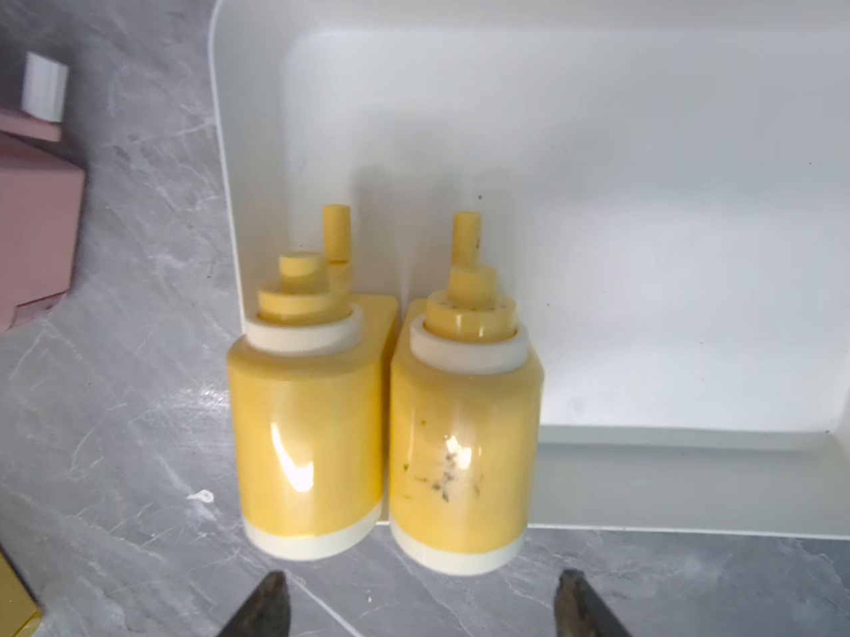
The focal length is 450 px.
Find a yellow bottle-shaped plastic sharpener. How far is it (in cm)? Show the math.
Position in the image: (466, 363)
Edge pixels: (391, 386), (541, 400)
Size in pixels = √((541 - 391)² + (400 - 386)²) = 151 px
Actual size ≈ 4.2 cm
Distance = focal length · actual size / size in pixels = 450 · 4.2 / 151 = 12.5 cm
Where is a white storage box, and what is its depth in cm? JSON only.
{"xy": [756, 151], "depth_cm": 17.6}
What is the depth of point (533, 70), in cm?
17.1
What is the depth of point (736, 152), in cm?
17.7
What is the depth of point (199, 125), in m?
0.183
